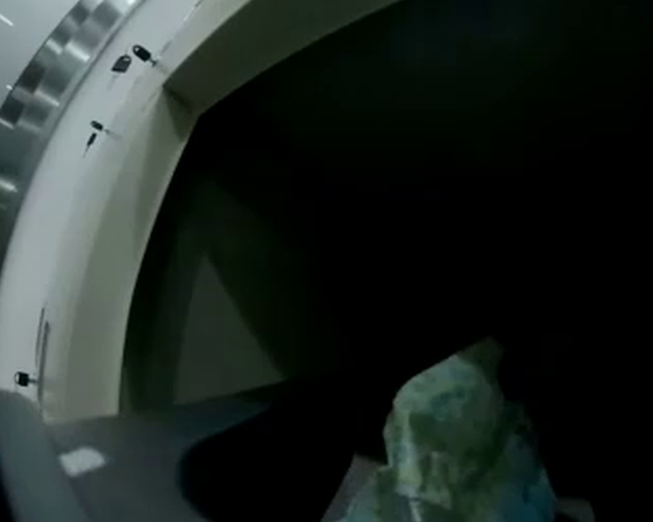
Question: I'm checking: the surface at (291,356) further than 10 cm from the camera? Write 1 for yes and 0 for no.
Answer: 1

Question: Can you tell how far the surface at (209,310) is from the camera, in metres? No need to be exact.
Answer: It's about 0.18 m away.

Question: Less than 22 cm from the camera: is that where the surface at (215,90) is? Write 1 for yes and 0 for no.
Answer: 1

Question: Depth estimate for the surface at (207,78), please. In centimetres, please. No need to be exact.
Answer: Depth: 14 cm.

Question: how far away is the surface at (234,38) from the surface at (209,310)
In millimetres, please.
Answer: 129 mm

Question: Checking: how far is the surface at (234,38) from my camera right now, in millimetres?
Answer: Looks like 114 mm.

